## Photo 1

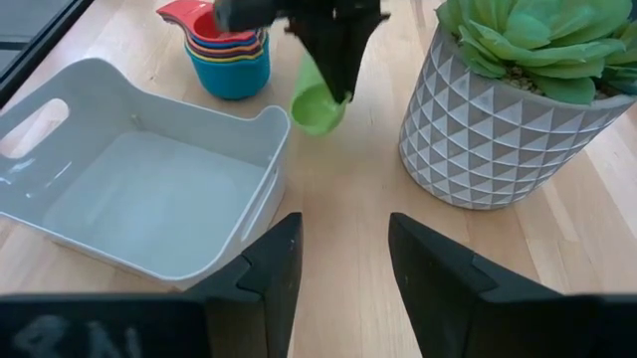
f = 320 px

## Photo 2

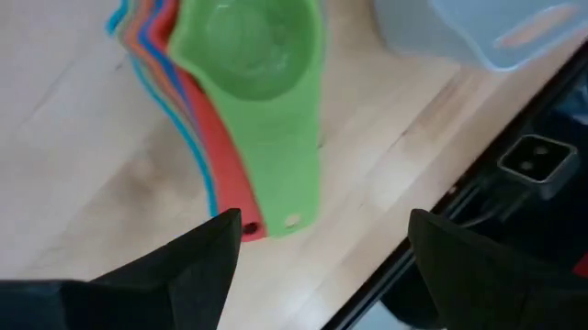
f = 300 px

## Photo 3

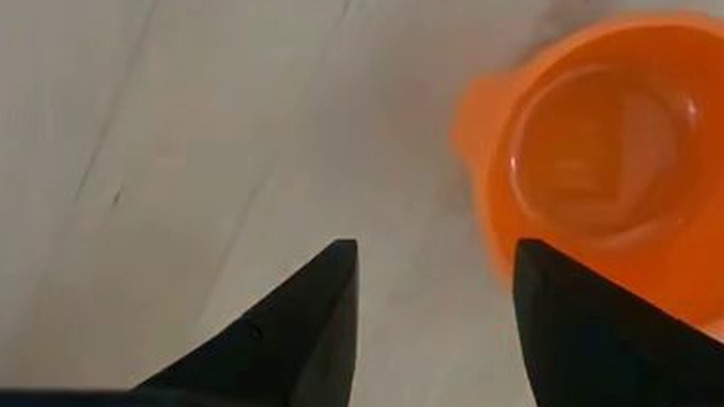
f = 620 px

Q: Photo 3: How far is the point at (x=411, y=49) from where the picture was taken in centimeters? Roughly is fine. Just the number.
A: 16
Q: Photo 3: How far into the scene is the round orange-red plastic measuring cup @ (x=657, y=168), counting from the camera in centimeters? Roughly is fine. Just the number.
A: 15
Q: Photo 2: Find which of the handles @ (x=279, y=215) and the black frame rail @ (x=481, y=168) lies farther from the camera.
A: black frame rail
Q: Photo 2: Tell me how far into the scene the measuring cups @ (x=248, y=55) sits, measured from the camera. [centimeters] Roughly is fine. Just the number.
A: 12
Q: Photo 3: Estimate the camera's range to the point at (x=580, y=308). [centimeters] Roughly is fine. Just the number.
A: 8
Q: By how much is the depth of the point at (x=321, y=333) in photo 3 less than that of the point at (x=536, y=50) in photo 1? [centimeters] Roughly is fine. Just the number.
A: 10
